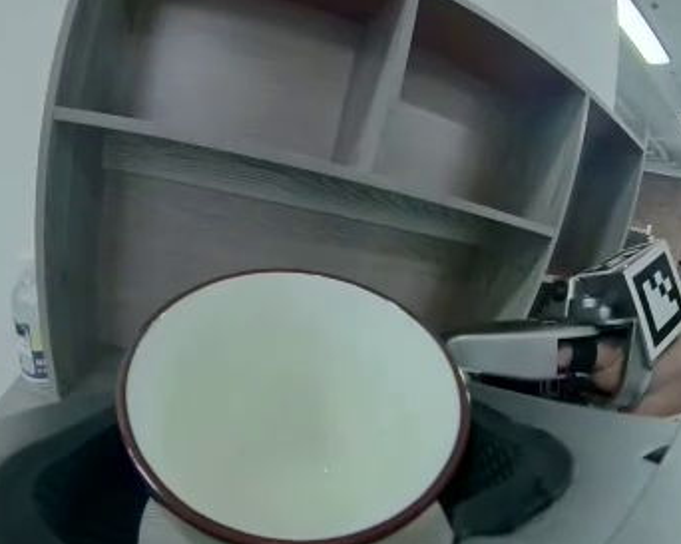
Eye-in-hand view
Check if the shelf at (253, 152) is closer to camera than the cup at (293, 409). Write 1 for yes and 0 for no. 0
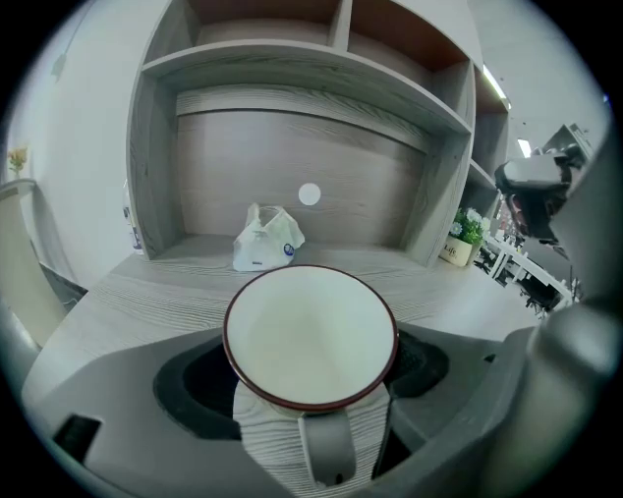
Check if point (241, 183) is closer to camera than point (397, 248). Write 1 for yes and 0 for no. 1
